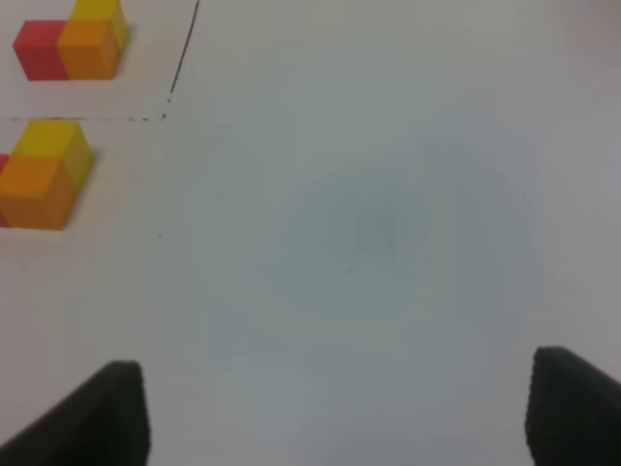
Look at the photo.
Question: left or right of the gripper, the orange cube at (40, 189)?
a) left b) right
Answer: a

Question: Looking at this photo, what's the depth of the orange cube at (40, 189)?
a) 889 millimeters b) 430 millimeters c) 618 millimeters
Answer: b

